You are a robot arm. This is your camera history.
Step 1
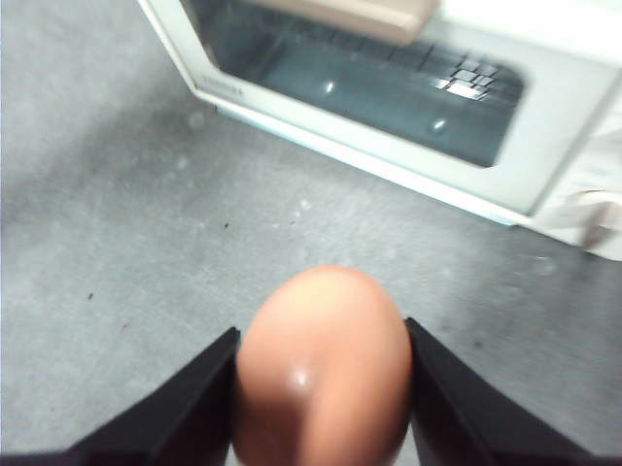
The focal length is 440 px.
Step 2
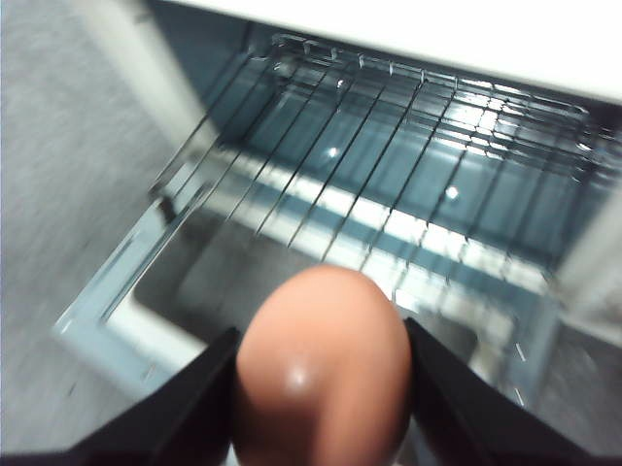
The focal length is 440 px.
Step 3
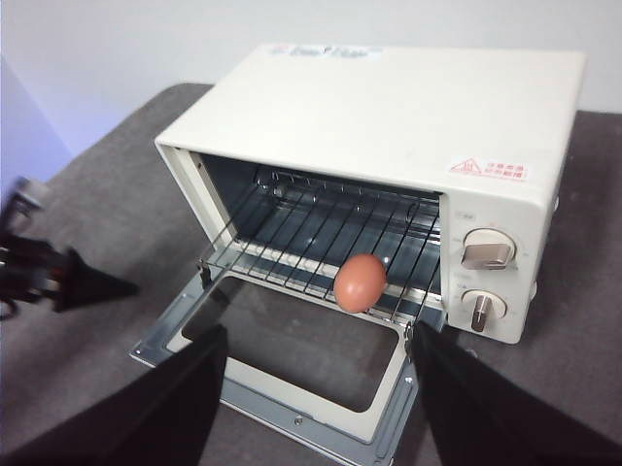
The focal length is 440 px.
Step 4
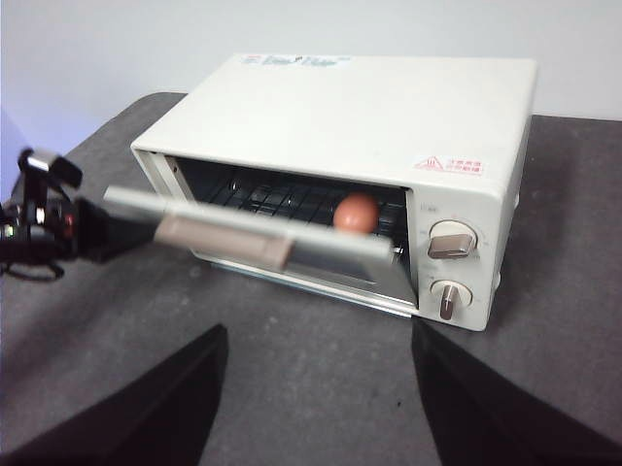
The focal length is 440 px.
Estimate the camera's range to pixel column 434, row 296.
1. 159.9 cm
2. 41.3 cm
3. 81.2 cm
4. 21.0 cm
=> 2
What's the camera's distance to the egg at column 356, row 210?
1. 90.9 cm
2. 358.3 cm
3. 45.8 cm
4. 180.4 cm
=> 3
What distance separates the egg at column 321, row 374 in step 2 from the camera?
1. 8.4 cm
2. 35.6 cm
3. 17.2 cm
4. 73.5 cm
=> 1
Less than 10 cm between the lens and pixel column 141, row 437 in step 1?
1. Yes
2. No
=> 1
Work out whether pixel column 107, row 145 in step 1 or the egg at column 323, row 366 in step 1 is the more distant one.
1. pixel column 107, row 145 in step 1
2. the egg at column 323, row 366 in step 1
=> 1
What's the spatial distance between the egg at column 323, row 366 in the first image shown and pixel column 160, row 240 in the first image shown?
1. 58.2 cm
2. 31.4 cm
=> 2
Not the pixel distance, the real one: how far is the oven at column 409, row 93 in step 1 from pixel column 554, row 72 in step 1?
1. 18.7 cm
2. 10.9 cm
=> 1
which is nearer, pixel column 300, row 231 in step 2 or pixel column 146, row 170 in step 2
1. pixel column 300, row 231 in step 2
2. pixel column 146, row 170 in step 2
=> 1
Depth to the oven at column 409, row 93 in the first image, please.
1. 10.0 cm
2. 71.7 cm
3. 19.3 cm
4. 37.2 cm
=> 4
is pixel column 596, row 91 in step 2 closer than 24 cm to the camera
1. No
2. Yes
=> 2
